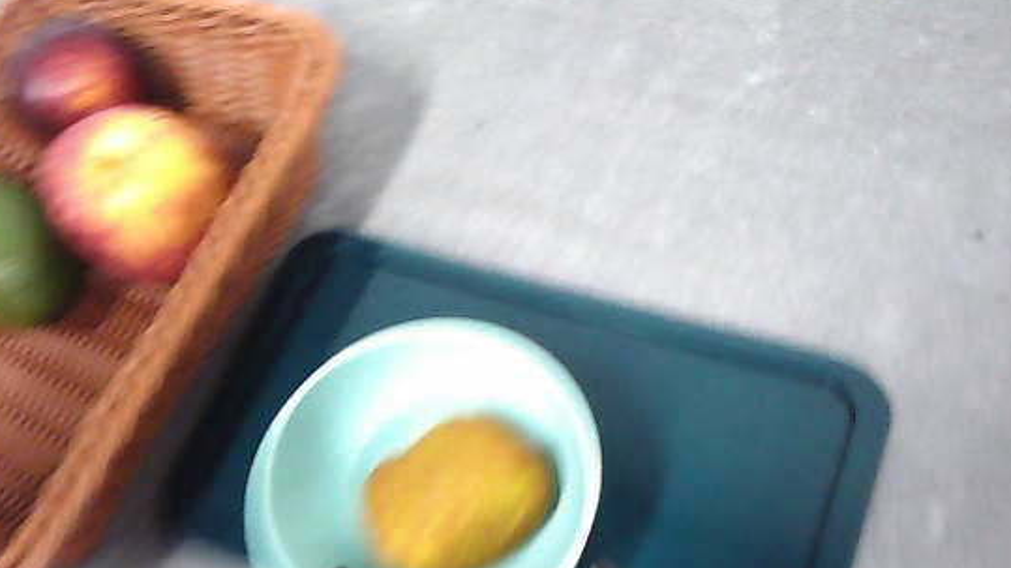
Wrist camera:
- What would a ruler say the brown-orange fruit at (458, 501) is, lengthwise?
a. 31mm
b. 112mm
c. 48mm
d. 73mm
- d
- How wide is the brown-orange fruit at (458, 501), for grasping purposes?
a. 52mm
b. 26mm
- a
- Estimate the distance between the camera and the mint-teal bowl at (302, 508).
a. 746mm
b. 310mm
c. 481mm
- b
